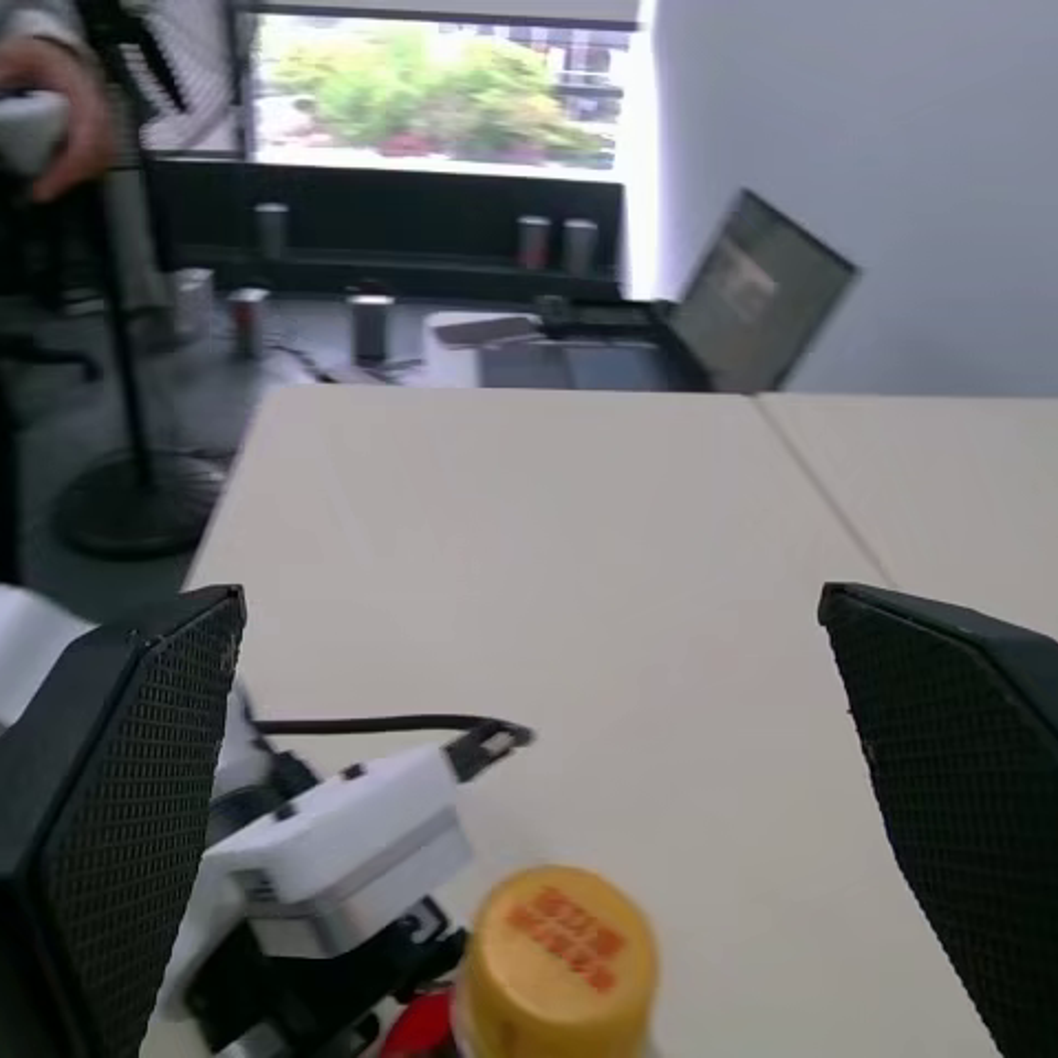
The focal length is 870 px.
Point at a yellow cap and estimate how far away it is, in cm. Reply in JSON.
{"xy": [556, 962], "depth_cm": 14.2}
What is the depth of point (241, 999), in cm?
20.0
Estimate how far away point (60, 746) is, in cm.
6.5
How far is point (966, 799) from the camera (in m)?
0.075
